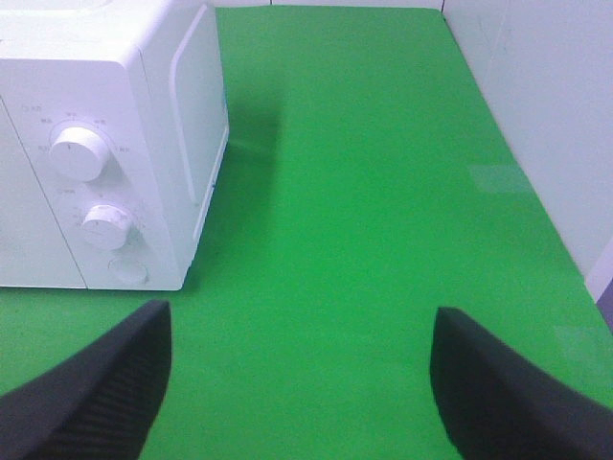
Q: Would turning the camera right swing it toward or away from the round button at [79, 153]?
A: away from
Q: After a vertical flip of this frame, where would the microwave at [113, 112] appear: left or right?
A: left
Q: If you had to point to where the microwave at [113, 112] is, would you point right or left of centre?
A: left
